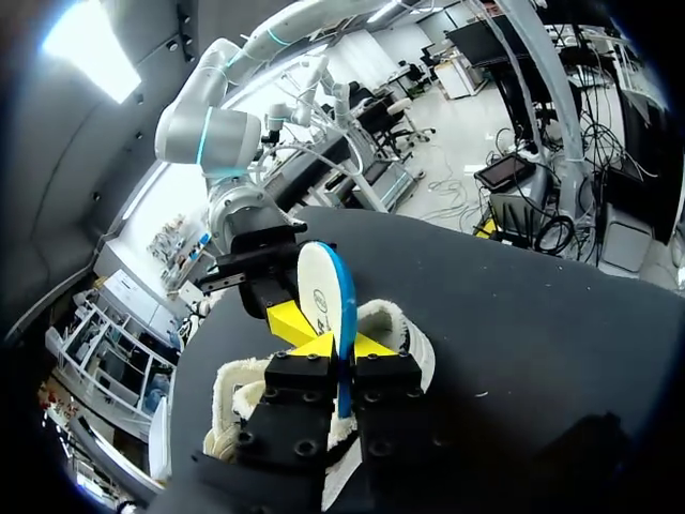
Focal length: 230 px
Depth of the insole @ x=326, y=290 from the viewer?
10.7 cm
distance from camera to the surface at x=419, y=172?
184.7 cm
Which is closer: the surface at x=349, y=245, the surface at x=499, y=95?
the surface at x=349, y=245
